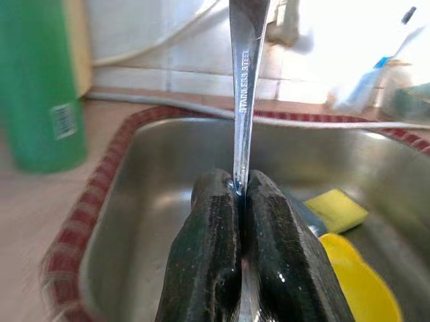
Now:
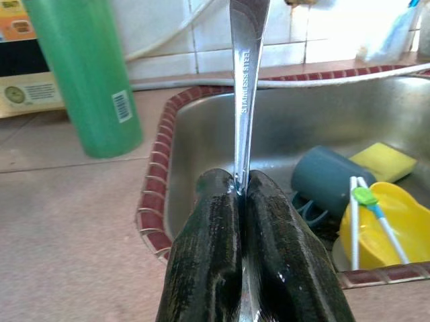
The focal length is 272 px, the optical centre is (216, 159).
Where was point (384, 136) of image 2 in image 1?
[341, 184]
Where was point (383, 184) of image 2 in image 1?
[331, 236]
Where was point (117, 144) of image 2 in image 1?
[53, 160]
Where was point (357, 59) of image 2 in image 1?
[324, 105]
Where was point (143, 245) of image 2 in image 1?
[42, 295]
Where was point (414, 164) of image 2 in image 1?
[366, 216]
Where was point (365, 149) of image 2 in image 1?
[322, 195]
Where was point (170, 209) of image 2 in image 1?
[95, 245]
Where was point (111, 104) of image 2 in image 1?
[50, 117]
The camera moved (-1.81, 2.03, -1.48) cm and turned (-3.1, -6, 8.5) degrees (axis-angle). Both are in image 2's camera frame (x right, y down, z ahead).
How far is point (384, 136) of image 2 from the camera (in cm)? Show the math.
In image 1: (341, 184)
Lens distortion: small
Corrected for the turn = (341, 184) rotated by (3.1, 6, -8.5) degrees = (378, 148)
Shift in y = 148 - 136 = 12 px
Pixels from centre = 148 - 159 = -11 px
Depth = (focal length * move down - pixels from centre * move ahead) / shift = (272 * 2.03 - (-11) * (-1.48)) / 12 = (552.16 - 16.28) / 12 = 535.88 / 12 = 44.7 cm
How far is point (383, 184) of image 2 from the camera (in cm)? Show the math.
In image 1: (331, 236)
Lens distortion: small
Corrected for the turn = (331, 236) rotated by (3.1, 6, -8.5) degrees = (374, 203)
Shift in y = 203 - 184 = 19 px
Pixels from centre = 203 - 159 = 44 px
Depth = (focal length * move down - pixels from centre * move ahead) / shift = (272 * 2.03 - 44 * (-1.48)) / 19 = (552.16 - (-65.12)) / 19 = 617.28 / 19 = 32.5 cm
